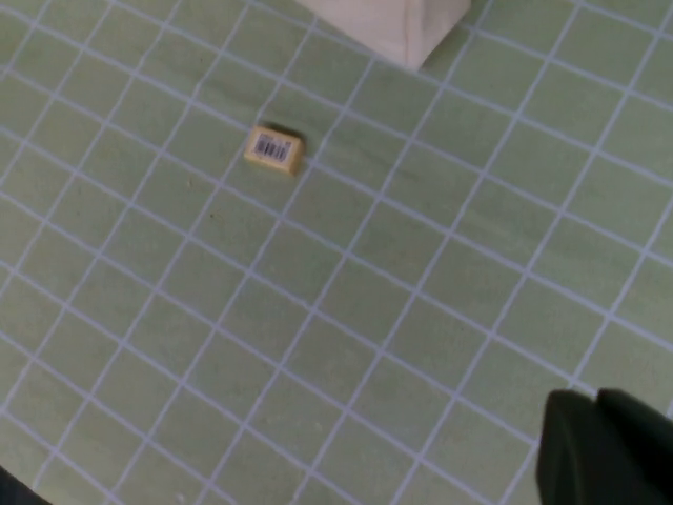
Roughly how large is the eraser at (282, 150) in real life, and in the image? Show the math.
Actual span ≈ 3.8 cm
Edge pixels: (249, 140), (302, 157)
Apparent span = √((302 − 249)² + (157 − 140)²) = 56 px
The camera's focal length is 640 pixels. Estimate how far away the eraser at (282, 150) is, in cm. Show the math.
Distance = focal length × actual span / apparent span = 640 × 3.8 / 56 = 43.4 cm
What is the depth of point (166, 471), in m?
0.395
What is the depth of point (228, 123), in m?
0.427
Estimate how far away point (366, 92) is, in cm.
41.2
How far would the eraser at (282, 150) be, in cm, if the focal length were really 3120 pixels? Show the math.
Distance = focal length × actual span / apparent span = 3120 × 3.8 / 56 = 211.7 cm
